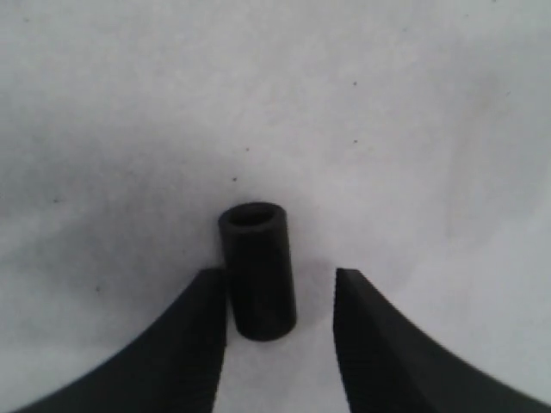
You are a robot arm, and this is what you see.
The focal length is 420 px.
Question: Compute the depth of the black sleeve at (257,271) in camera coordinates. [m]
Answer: About 0.11 meters.

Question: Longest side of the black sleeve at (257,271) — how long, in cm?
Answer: My estimate is 4 centimeters.

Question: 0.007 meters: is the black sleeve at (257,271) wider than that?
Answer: Yes.

